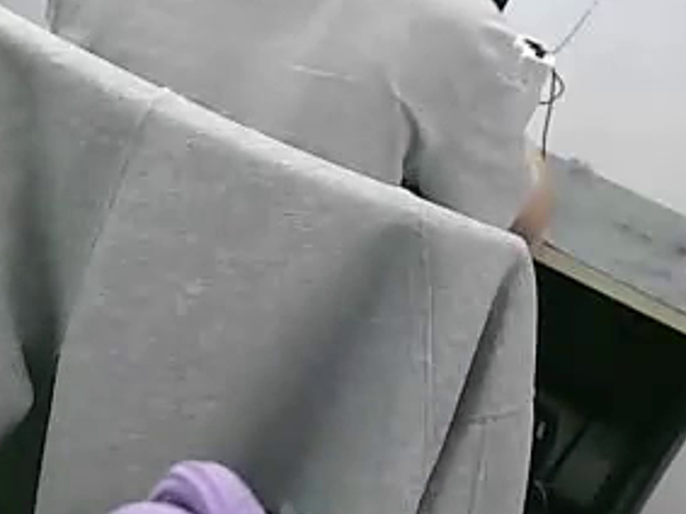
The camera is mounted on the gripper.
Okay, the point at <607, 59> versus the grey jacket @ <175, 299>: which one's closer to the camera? Pretty sure it's the grey jacket @ <175, 299>.
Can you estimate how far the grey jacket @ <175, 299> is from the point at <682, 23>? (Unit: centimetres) roughly 131.5 centimeters
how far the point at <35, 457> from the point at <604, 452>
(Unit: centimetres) Best guess: 123.3 centimeters.
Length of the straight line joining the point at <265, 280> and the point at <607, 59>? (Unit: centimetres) 127.8 centimeters or so.
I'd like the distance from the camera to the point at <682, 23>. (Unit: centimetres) Somewhere near 180.4 centimeters.
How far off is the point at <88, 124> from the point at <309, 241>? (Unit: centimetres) Just about 16.9 centimeters.
